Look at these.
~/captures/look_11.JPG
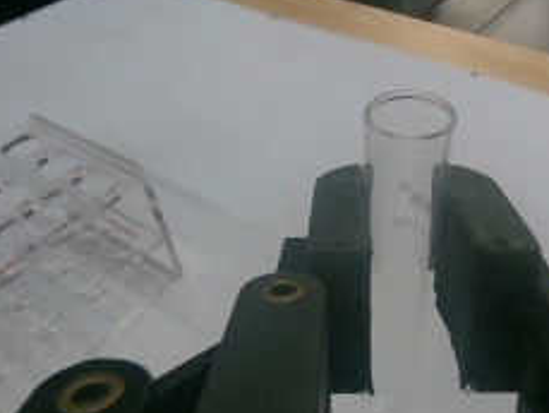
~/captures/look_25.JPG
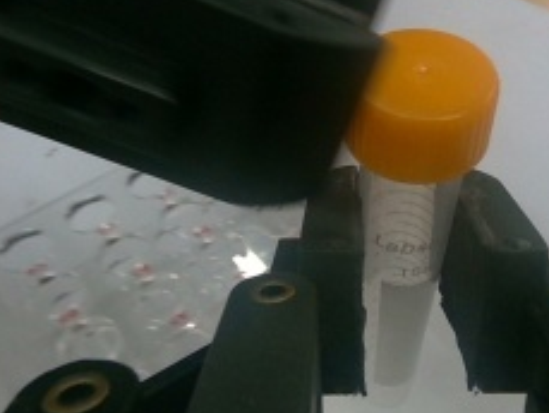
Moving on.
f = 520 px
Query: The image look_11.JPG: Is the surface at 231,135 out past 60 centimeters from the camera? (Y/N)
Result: N
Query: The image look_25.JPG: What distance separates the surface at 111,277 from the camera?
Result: 18.5 centimeters
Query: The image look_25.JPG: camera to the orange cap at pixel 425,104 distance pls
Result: 5.8 centimeters
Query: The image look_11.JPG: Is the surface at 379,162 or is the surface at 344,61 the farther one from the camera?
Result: The surface at 344,61
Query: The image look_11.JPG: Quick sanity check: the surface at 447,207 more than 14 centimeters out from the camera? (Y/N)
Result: N
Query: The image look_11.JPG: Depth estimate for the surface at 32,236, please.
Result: 22.0 centimeters
